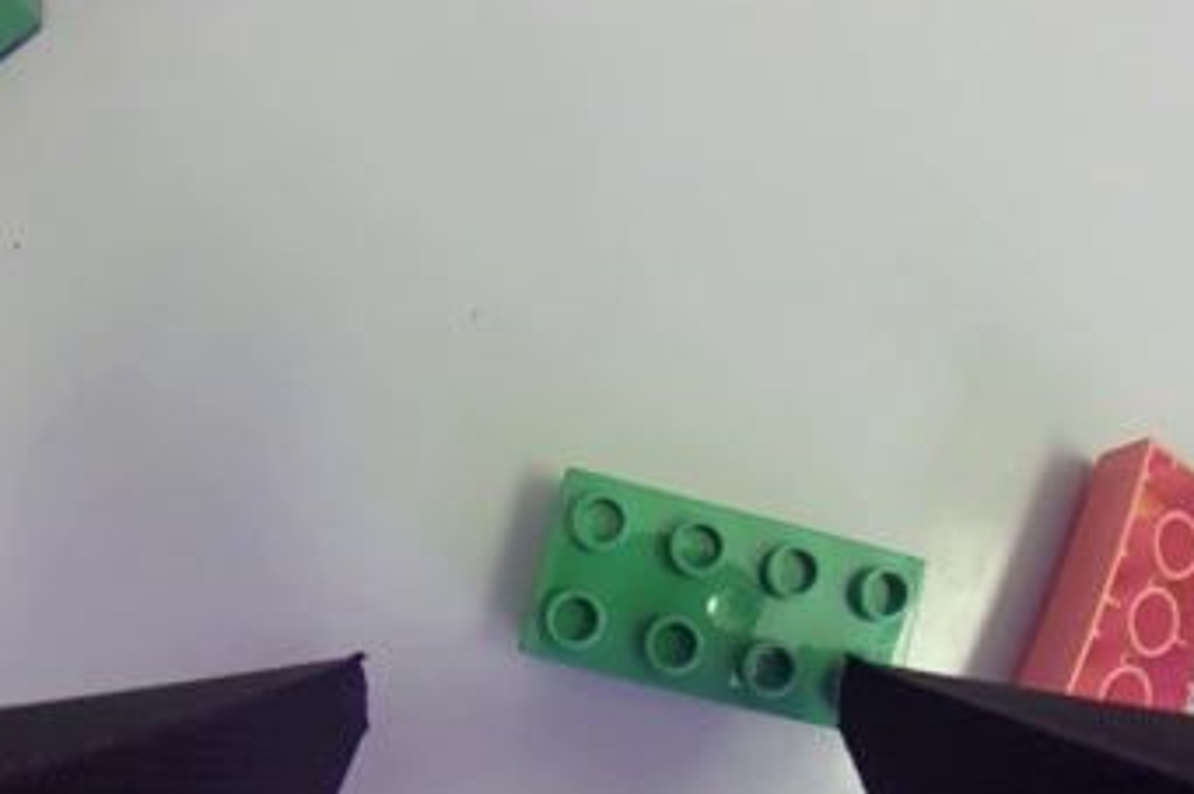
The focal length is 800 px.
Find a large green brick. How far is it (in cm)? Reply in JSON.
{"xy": [709, 603], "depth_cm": 12.7}
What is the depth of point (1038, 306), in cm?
15.5
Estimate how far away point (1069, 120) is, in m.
0.163
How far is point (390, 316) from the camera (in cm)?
15.4
